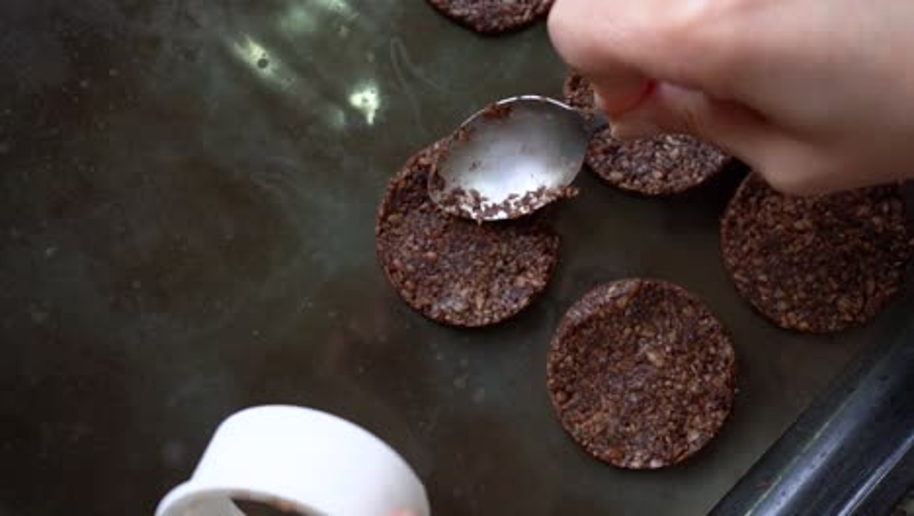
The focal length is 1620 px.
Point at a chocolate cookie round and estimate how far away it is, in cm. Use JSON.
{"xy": [641, 374], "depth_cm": 46.6}
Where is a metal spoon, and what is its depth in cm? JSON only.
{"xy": [512, 159], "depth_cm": 47.2}
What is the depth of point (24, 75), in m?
0.49
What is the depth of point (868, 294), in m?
0.46
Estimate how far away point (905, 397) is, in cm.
43.9
